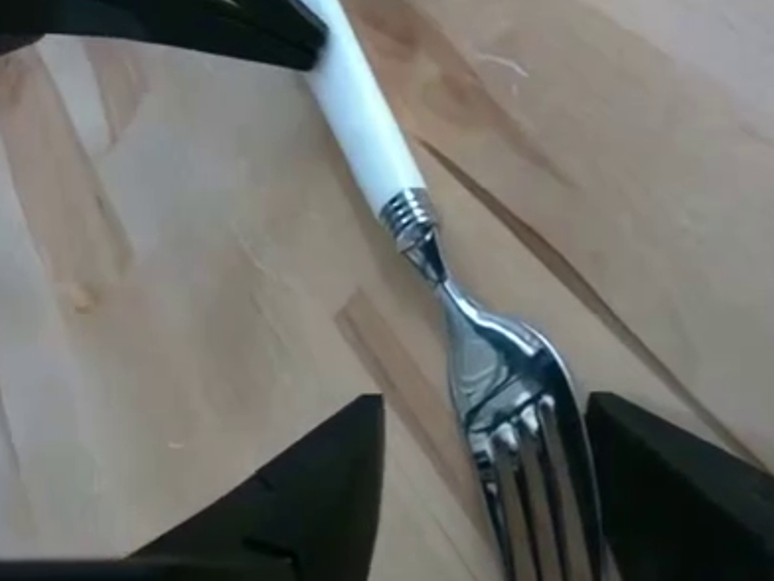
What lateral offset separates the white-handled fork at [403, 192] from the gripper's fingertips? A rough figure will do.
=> Left by 2 centimeters
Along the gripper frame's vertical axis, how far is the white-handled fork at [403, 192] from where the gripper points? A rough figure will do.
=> Up by 3 centimeters
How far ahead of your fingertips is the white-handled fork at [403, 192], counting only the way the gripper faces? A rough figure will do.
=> 4 centimeters
